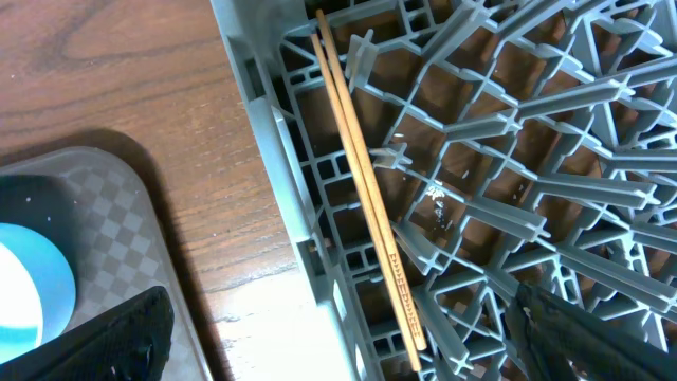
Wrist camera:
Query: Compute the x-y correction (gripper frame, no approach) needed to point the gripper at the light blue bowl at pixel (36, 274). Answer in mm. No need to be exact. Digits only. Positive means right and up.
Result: [-191, -69]
